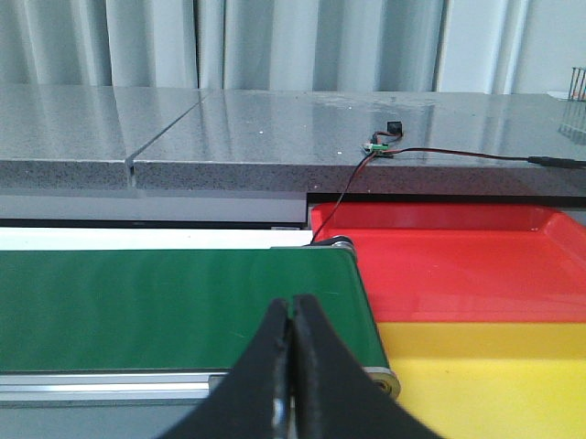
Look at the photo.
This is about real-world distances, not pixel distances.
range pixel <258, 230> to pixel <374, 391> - 54.0cm
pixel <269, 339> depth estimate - 8.9cm
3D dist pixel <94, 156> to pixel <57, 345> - 33.9cm
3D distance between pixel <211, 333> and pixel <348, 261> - 14.0cm
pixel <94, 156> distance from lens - 57.6cm
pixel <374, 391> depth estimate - 7.2cm
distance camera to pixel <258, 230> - 60.9cm
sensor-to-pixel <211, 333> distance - 30.3cm
